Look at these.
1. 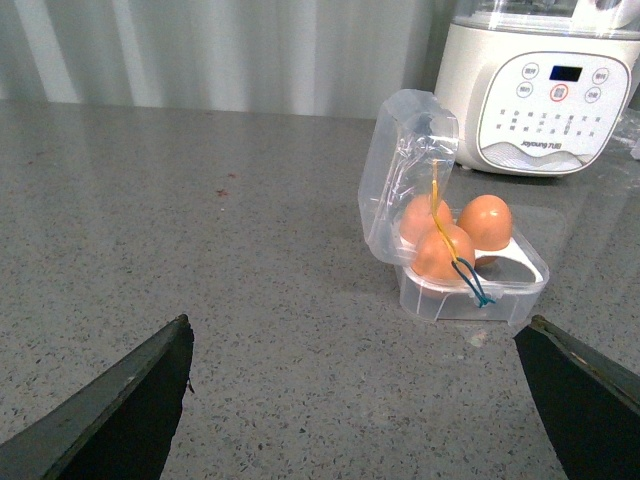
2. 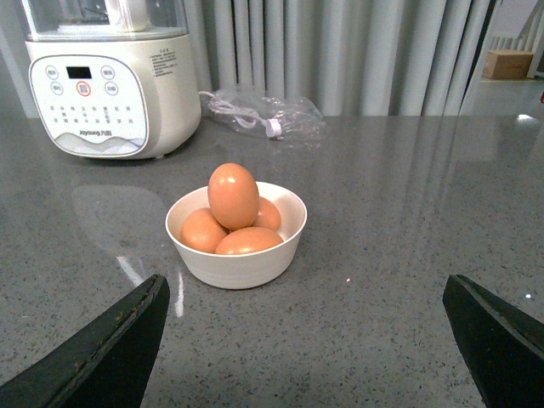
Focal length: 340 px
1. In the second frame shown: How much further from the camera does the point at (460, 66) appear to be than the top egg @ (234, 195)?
About 40.6 centimetres.
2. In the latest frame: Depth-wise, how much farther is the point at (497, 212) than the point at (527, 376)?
The point at (497, 212) is 30.0 centimetres farther back.
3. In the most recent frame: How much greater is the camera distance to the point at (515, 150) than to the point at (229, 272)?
by 28.1 centimetres
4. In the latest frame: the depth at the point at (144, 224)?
Somewhere near 35.7 centimetres.
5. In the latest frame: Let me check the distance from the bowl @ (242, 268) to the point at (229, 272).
~1.2 centimetres
